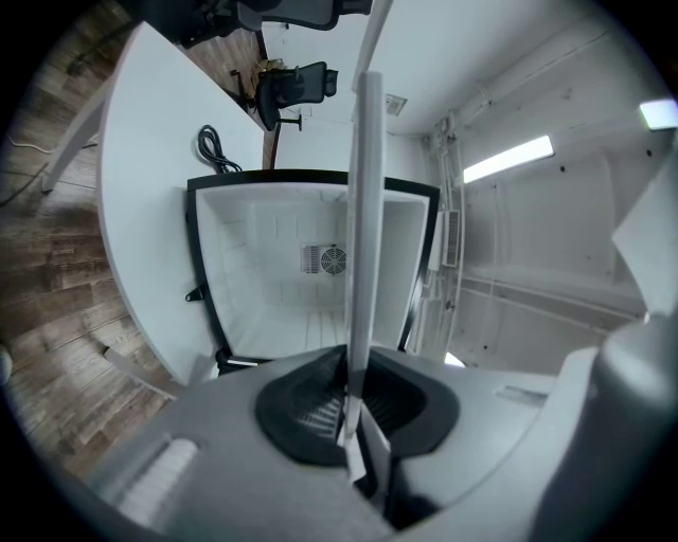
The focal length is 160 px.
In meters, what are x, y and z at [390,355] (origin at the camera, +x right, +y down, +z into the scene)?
(0.028, 0.052, 0.088)

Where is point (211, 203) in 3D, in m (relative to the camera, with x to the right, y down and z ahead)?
(-0.251, -0.124, 0.239)

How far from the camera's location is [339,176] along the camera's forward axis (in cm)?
22.8

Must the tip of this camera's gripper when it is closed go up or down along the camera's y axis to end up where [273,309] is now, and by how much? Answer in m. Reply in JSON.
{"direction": "down", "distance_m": 0.082}

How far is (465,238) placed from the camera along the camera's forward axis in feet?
8.178

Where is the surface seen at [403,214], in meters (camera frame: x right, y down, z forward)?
(0.130, -0.121, 0.332)

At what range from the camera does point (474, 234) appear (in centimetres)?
230.2

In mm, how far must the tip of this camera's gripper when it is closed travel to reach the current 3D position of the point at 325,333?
338

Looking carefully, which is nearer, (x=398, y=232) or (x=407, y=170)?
(x=398, y=232)

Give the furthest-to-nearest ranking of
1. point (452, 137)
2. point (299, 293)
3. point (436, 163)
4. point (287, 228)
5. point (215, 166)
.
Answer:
point (436, 163) → point (452, 137) → point (299, 293) → point (287, 228) → point (215, 166)

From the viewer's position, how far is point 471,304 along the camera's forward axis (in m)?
2.378

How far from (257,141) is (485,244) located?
3.070 metres

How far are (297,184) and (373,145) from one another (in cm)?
19.6

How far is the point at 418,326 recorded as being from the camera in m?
2.764

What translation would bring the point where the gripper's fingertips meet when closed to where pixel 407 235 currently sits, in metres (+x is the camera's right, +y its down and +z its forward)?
(0.126, -0.125, 0.213)

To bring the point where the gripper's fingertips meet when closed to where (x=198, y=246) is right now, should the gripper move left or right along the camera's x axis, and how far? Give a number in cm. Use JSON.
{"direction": "left", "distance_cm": 27.3}

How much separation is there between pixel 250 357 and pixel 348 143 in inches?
131.13

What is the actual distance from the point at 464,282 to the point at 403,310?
2.969 metres

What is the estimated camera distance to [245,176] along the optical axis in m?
0.203

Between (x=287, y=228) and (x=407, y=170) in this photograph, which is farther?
(x=407, y=170)

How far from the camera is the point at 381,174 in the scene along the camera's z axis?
0.064 meters

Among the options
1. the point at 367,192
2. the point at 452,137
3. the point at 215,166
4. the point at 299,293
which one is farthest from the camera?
the point at 452,137

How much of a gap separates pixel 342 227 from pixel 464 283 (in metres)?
3.006

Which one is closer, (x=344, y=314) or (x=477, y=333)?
(x=344, y=314)

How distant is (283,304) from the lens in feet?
1.706

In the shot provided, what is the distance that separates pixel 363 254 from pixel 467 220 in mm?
3363

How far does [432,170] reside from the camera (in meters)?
2.855
